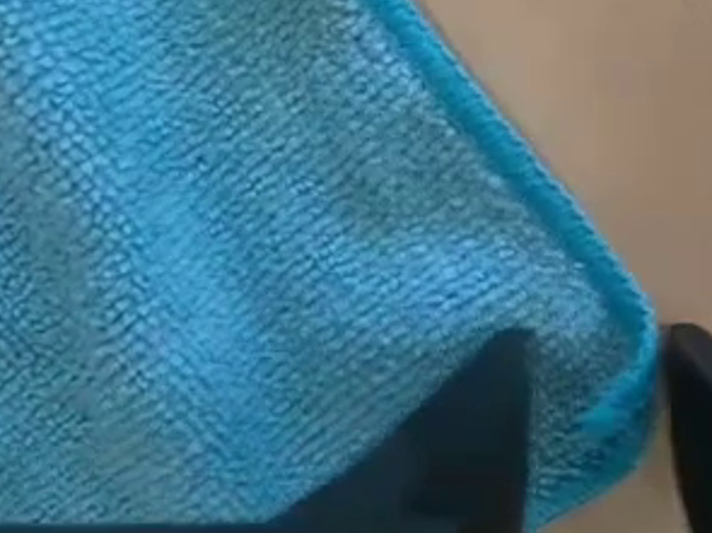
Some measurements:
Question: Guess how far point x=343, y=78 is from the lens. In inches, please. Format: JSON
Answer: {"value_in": 4.2}

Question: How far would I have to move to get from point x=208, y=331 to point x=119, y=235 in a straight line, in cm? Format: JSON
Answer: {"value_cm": 1.8}

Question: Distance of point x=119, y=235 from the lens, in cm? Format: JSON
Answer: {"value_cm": 11.6}

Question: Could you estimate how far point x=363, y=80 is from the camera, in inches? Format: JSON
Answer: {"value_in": 4.2}

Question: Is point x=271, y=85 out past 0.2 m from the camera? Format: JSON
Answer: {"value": false}

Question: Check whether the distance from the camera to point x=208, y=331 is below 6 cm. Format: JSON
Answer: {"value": false}

